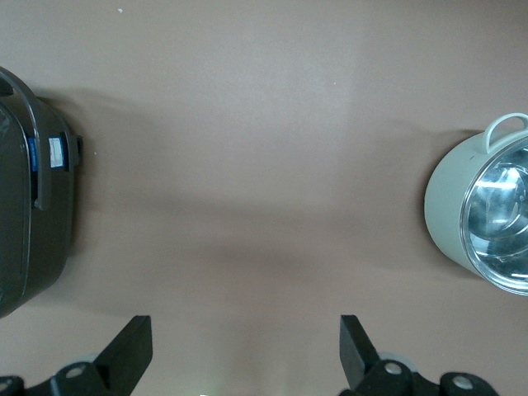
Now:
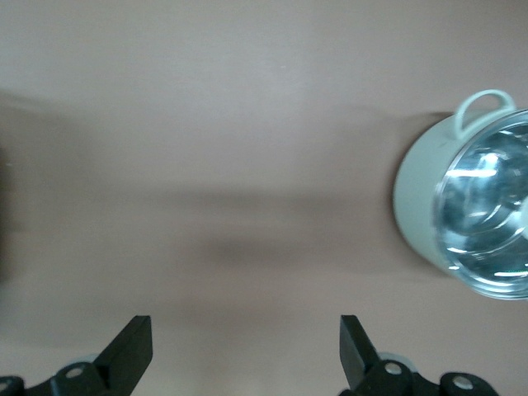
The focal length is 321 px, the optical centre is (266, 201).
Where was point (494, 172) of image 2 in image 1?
[515, 184]
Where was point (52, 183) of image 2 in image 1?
[128, 171]
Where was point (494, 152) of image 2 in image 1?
[516, 167]
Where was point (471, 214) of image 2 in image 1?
[493, 221]
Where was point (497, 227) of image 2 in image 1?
[517, 233]
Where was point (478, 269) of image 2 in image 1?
[501, 270]
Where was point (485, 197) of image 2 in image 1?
[506, 206]
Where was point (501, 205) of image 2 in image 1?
[520, 214]
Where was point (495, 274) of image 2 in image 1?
[513, 274]
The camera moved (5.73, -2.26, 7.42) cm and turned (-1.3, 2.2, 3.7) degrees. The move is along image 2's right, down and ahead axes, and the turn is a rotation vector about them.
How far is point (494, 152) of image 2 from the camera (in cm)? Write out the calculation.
Match in image 1: (516, 167)
Lens distortion: small
With the camera's turn undone = (516, 167) rotated by (1.3, -2.2, -3.7) degrees = (495, 145)
Parallax in y = 145 - 152 = -7 px, too small to triangulate
Depth by eye ≈ 46.2 cm
